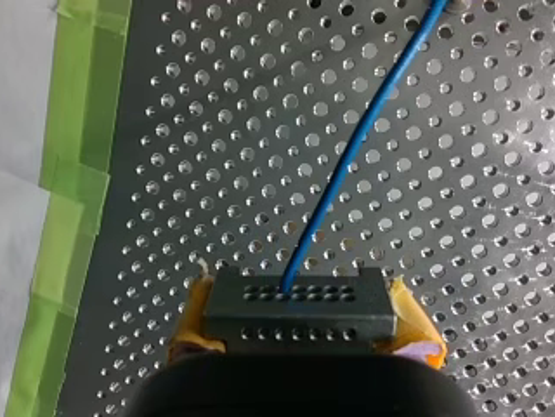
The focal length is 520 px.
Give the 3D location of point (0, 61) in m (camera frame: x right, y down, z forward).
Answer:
(-0.191, -0.101, 0.370)

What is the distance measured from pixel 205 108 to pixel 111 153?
75mm

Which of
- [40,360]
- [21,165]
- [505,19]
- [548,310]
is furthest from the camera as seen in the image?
[40,360]

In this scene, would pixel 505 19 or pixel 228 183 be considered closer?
pixel 505 19

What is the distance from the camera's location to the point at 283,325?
11.5cm

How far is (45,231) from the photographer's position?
38.7 centimetres

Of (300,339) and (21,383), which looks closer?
(300,339)

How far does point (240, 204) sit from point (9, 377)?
0.244 meters

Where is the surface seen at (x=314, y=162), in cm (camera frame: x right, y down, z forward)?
(2.4, -3.0, 33.7)

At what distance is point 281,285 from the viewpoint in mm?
124

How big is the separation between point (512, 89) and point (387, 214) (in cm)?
10.3

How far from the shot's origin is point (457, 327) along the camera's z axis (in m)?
0.340

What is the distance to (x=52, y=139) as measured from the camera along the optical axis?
1.220ft

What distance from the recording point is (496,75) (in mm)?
306

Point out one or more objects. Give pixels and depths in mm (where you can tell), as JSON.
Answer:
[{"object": "dark grey connector", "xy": [304, 313], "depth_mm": 115}, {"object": "blue cable", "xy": [356, 143]}]

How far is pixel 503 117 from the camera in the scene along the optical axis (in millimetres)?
310

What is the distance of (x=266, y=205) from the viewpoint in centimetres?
35.0

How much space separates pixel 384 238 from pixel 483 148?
0.082 metres
